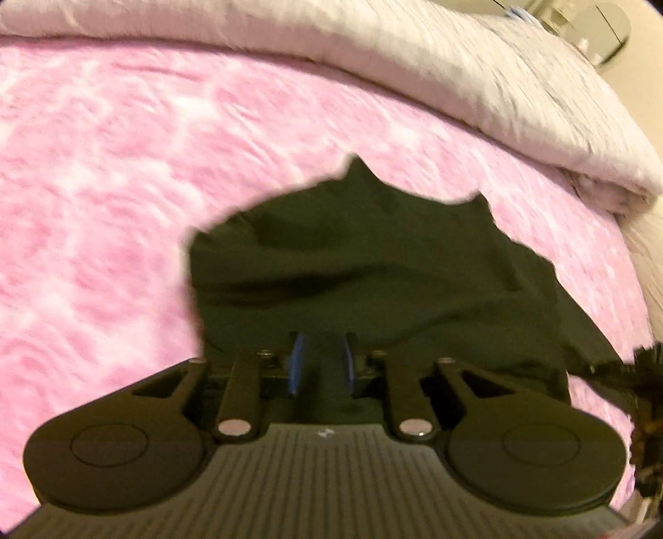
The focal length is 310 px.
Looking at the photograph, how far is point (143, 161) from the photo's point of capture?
0.742 feet

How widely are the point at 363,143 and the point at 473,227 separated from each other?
15.8 cm

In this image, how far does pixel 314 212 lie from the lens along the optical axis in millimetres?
247

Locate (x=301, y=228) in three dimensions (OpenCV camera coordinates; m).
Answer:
(-0.017, -0.032, 0.235)

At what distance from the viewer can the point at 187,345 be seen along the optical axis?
18.8 centimetres

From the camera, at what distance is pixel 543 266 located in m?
0.35

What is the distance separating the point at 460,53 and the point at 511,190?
0.24m

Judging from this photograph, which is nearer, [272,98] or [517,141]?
[272,98]

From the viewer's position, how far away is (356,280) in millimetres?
230

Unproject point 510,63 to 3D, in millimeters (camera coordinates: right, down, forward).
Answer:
(413, -458, 476)

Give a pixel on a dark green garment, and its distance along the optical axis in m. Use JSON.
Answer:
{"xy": [352, 265], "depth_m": 0.226}

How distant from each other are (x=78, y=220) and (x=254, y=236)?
14.9 centimetres

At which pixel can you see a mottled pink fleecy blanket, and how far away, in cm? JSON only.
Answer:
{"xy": [124, 166], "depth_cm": 21.8}

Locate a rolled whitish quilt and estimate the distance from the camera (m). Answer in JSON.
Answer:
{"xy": [456, 75], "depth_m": 0.361}

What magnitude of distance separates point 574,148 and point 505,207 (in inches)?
11.83

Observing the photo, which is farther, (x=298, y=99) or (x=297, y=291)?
(x=298, y=99)

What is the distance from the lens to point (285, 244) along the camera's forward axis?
225mm

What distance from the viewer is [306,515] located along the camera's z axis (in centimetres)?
3.9

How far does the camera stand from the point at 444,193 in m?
0.35

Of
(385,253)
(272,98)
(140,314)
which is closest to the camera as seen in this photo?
(140,314)
